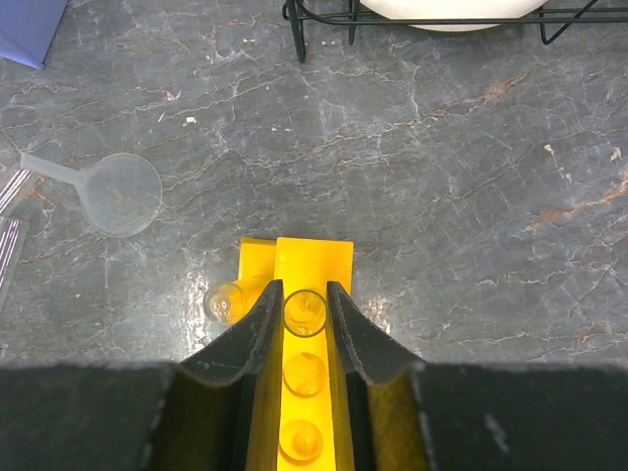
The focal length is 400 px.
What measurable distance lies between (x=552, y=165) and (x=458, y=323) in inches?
5.29

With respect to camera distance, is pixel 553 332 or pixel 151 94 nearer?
pixel 553 332

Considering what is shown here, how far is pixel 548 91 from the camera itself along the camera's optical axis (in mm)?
292

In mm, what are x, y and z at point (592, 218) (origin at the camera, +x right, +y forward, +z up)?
(200, 282, 12)

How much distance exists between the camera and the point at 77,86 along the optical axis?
11.98 inches

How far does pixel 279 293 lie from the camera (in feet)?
0.429

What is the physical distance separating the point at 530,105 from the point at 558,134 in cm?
3.0

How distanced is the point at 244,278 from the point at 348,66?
17.7 cm

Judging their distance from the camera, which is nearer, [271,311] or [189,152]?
[271,311]

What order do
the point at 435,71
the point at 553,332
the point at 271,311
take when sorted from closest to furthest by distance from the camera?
the point at 271,311, the point at 553,332, the point at 435,71

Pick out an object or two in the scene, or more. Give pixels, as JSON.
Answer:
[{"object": "clear funnel", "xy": [117, 192]}, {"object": "upright clear test tube", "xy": [304, 312]}]

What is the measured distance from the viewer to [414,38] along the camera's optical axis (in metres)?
0.299

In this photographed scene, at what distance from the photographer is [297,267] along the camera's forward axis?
18.4 cm

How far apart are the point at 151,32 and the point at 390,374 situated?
13.03 inches

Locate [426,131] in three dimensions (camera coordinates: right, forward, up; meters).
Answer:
(0.084, 0.292, 0.077)

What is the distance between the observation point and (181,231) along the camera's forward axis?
0.291 m

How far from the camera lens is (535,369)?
3.5 centimetres

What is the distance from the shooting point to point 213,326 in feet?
0.930
